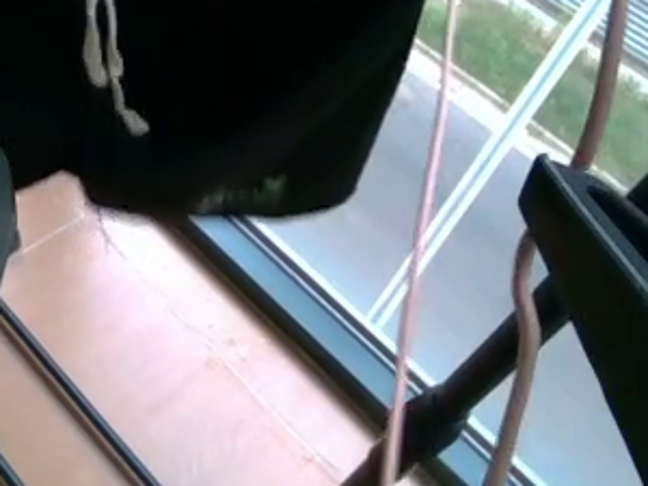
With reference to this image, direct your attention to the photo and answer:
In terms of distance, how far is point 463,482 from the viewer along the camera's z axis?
1226 millimetres

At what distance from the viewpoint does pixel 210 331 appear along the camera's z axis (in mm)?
1248

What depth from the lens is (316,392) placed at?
1.254 meters

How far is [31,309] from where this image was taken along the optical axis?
46.96 inches

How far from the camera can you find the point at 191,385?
1198 mm

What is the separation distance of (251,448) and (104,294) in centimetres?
37.8

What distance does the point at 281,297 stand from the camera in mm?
1299

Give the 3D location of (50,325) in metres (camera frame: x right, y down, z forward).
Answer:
(-0.489, 0.149, 1.189)

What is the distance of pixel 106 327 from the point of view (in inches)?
47.58

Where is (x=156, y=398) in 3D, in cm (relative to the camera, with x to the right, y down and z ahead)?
(-29.0, 26.8, 117.3)

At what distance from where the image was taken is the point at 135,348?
120.2 centimetres

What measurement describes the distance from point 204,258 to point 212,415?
0.311 meters

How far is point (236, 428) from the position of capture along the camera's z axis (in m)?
1.184

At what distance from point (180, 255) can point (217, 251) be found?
0.072 m

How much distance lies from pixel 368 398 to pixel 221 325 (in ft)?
0.953

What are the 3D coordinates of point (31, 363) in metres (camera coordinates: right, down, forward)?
(-0.512, 0.213, 1.158)

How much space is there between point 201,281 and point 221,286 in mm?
39
